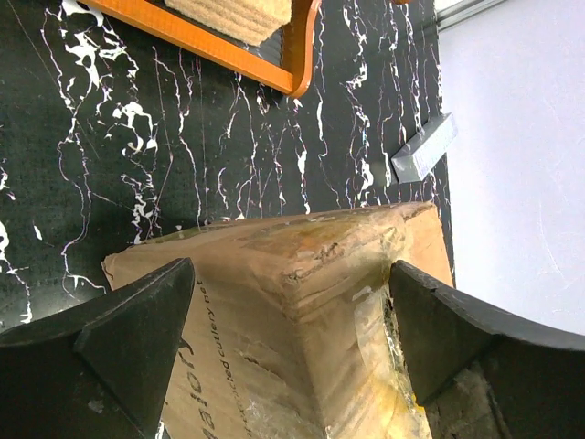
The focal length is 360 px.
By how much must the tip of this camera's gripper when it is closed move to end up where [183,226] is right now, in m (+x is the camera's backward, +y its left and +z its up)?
(-0.165, 0.096, 0.016)

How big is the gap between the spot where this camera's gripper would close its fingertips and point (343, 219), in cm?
3.5

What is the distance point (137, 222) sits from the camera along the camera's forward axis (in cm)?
28.9

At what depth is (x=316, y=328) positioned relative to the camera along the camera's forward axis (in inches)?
4.50

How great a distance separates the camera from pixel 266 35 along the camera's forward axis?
0.33 m

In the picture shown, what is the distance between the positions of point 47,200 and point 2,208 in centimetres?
2.5

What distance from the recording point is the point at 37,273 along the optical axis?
242 millimetres

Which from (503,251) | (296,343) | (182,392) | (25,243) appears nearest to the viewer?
(296,343)

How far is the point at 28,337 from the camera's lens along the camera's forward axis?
0.224ft

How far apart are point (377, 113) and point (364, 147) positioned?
0.07m

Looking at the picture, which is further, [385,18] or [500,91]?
[500,91]

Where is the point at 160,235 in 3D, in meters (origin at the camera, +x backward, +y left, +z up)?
(-0.300, 0.113, -0.011)

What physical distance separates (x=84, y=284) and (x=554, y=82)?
753 mm

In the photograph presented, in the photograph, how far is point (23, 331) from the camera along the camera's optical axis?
0.07 metres

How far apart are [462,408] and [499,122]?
0.72m

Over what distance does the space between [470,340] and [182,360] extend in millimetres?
154

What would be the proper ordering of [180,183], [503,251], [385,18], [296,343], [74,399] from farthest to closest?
[503,251] > [385,18] > [180,183] > [296,343] > [74,399]

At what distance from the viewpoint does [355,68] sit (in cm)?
49.7

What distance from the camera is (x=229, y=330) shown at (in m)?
0.14

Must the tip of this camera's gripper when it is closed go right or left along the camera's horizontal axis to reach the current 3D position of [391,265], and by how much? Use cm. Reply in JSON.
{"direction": "right", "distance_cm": 4.3}

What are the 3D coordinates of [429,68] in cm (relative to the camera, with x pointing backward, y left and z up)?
(-64.8, -24.8, 28.4)

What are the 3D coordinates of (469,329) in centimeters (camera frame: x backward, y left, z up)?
(-8.3, -4.1, -2.5)

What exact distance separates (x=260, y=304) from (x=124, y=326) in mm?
45

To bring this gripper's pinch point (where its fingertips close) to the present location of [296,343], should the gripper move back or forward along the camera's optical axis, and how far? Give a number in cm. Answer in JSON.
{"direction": "back", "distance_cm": 3.5}

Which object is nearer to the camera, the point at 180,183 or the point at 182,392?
the point at 182,392

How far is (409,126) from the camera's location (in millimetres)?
589

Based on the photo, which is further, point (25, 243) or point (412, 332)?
point (25, 243)
